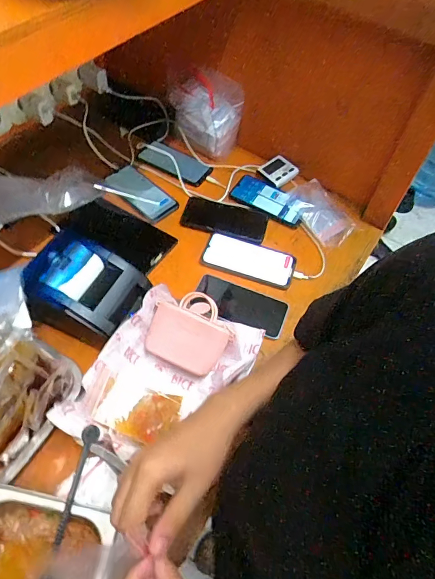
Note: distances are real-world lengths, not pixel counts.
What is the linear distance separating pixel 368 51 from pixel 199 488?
0.73 m

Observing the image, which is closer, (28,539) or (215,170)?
(28,539)

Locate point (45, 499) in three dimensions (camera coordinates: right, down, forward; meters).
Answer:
(-0.184, 0.225, 0.430)

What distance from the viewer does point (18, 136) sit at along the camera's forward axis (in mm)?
867

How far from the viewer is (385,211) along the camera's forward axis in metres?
0.93

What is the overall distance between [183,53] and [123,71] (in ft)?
0.50

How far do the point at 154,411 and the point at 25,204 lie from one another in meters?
0.47

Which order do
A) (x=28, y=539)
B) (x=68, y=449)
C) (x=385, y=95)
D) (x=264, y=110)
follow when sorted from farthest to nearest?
(x=264, y=110), (x=385, y=95), (x=68, y=449), (x=28, y=539)

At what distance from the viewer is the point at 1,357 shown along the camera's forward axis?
0.53 metres

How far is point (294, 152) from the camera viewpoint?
101.7cm

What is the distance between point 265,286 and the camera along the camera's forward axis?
0.74 meters

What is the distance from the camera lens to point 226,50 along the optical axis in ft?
2.65

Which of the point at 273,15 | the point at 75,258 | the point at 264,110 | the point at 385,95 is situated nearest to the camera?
the point at 75,258

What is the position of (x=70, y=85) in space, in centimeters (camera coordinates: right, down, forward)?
(-31.6, -44.1, 86.4)

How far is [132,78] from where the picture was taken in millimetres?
909

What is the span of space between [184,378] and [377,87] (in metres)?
0.67

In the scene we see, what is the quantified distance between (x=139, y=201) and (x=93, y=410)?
42.7cm

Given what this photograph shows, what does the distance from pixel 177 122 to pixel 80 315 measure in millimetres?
551

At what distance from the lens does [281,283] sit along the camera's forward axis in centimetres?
74.4

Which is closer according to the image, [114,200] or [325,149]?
[114,200]

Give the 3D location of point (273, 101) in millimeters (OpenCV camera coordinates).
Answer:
(126, -425, 905)

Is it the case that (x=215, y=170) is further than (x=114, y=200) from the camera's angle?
Yes

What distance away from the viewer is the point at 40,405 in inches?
19.63
